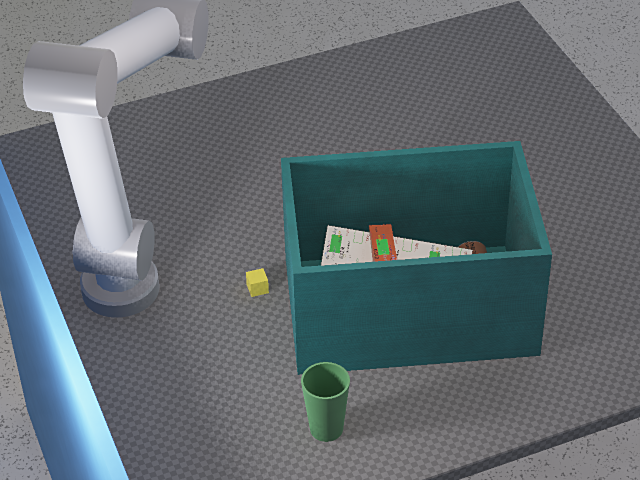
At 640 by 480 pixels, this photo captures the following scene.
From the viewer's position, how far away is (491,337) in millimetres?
2400

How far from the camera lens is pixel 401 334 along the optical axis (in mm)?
2378

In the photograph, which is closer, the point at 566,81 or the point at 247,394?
the point at 247,394

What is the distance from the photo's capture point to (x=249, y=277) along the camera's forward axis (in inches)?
99.83

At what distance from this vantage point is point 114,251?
244.1 cm

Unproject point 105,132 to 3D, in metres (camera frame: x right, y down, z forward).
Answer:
(-0.309, -0.155, 2.252)

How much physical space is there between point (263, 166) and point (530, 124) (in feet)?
1.625

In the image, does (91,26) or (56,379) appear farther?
(91,26)

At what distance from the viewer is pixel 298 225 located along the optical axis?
2.542 metres

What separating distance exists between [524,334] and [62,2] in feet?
8.075

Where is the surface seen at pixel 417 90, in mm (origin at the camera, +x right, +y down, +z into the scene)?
(182, -280, 2929)

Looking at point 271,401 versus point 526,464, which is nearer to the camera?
point 271,401

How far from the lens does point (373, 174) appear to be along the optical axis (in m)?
2.481

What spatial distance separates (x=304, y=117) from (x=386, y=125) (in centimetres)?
15.2

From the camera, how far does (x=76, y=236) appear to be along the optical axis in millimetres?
2451

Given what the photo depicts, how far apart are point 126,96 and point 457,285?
202.1 centimetres

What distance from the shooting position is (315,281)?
2284 mm
